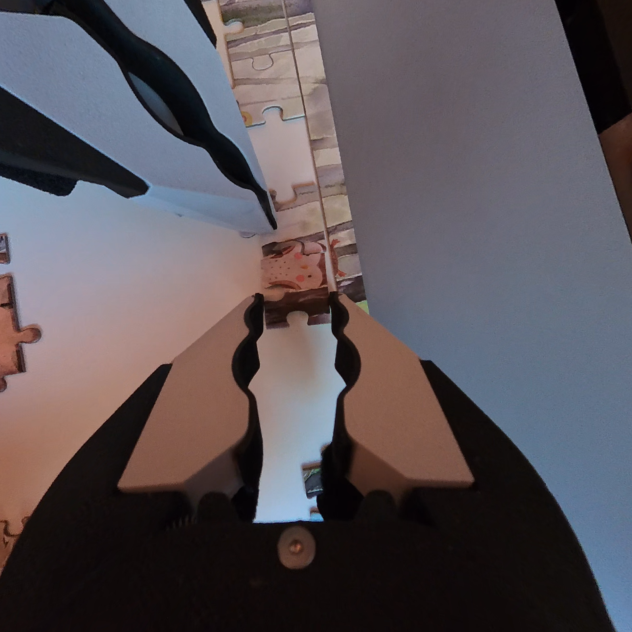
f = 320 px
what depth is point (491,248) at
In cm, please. 15.9 centimeters
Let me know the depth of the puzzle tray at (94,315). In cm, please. 14.9 centimeters
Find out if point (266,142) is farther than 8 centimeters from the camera yes
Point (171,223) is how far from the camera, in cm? 15.3 centimeters
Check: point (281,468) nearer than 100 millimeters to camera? no
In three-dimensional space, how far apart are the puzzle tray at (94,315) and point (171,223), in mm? 58 millimeters
